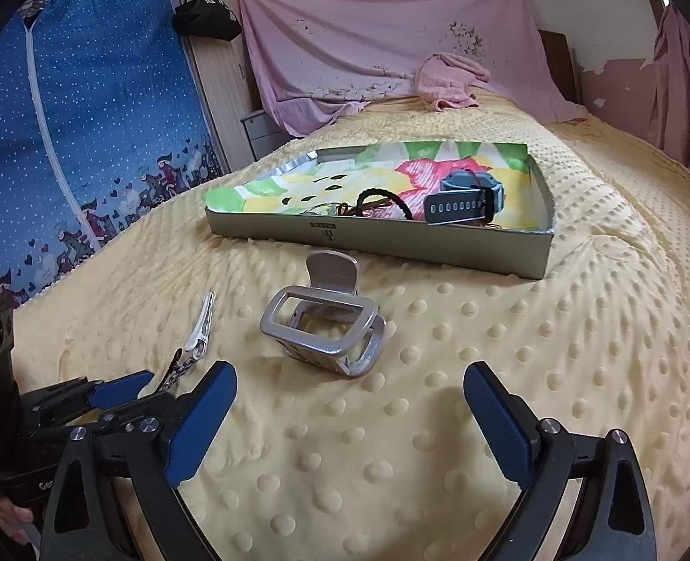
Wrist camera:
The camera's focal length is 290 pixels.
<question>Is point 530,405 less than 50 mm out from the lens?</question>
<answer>no</answer>
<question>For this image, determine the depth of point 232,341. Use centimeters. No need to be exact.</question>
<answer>17</answer>
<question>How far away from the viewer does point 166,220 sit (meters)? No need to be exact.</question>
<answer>0.38</answer>
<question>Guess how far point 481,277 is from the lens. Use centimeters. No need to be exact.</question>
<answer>17</answer>
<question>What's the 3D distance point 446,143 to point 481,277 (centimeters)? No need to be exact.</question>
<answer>27</answer>
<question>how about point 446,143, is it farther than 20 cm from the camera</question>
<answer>yes</answer>
